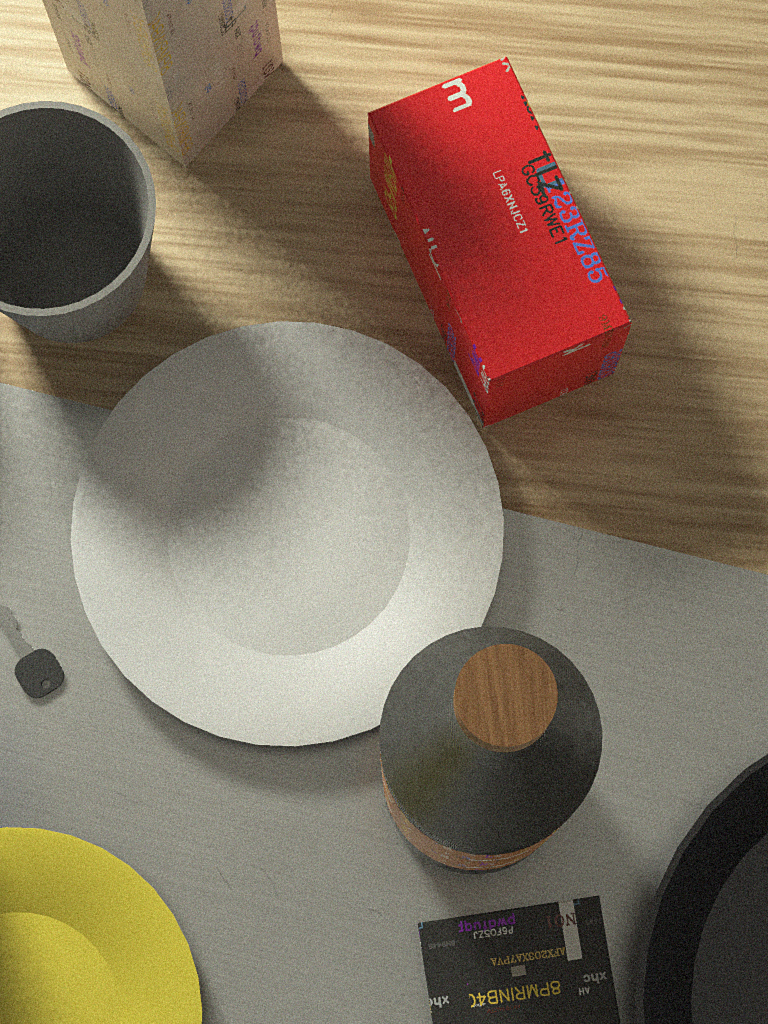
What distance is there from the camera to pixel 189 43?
35.68 inches

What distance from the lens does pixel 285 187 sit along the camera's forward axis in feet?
3.300

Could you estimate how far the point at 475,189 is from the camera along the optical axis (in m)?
0.922

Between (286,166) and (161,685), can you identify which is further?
(286,166)

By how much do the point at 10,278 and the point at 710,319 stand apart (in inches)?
12.12

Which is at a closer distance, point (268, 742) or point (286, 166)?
point (268, 742)

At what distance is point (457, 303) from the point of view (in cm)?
91.3

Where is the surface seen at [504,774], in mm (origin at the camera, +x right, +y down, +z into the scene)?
(38, 83, 719)

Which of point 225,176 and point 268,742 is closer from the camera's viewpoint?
point 268,742

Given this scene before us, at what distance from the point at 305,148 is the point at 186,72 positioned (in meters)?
0.097

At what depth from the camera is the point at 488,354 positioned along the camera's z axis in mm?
908

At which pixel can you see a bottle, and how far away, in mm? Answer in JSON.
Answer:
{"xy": [487, 748], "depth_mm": 668}

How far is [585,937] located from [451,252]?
0.282 m

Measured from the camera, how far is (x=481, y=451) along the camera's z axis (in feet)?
3.161

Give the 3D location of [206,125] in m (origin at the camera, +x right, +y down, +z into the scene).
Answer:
(-0.078, -0.169, 0.992)

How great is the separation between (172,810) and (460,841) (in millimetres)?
222

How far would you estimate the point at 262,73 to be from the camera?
100.5cm

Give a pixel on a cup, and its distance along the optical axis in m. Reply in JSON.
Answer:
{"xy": [71, 221], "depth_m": 0.999}

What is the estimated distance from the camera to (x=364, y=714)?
0.942 meters
